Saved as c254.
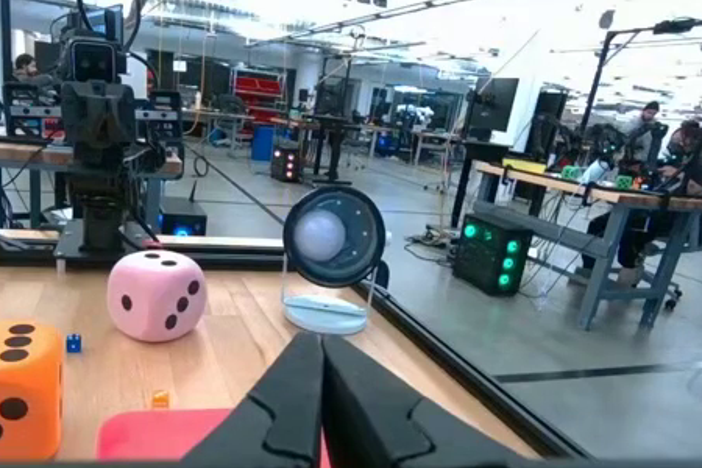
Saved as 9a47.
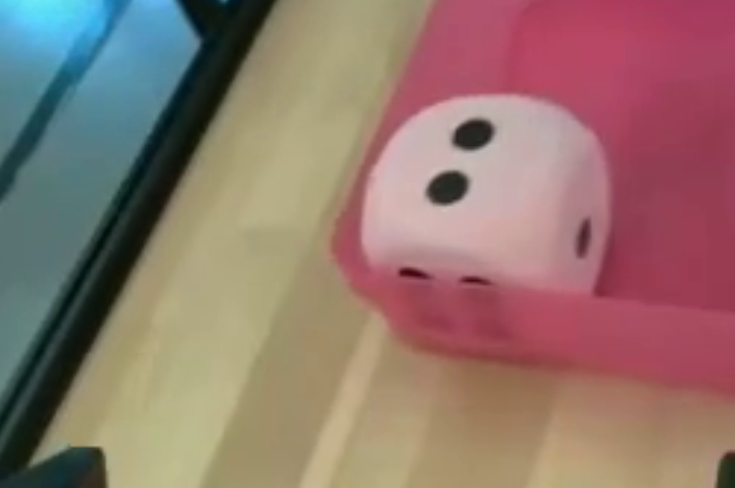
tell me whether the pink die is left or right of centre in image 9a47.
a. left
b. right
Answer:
b
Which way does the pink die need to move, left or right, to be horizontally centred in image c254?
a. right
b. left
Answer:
a
